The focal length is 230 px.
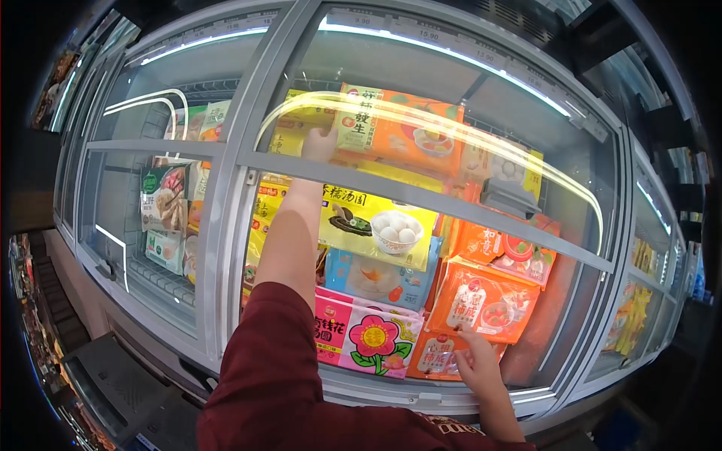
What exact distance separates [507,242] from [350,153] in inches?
15.44

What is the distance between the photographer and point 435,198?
0.840 ft

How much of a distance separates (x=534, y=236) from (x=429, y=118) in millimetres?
311

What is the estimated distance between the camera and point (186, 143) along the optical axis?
0.836 feet

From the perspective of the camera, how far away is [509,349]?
1.581 feet

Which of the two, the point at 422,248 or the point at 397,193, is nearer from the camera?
the point at 397,193

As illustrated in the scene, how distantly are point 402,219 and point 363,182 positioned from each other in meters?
0.226

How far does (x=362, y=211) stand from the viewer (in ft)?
1.565

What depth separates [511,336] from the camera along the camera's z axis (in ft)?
1.469

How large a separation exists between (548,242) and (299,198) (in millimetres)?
354

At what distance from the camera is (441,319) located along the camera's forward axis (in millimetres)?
458

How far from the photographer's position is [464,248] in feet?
1.433

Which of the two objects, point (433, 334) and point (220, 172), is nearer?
point (220, 172)

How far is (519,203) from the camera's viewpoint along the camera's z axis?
239mm

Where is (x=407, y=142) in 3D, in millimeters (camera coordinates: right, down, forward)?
(86, -190, 437)

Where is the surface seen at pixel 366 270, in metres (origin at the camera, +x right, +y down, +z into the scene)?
(0.003, 0.076, 0.513)

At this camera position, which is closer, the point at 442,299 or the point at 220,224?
the point at 220,224

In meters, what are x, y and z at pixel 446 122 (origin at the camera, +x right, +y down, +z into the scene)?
(0.173, -0.239, 0.428)

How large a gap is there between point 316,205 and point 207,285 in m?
0.198

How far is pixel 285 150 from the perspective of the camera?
546 millimetres

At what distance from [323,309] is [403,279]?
188 millimetres
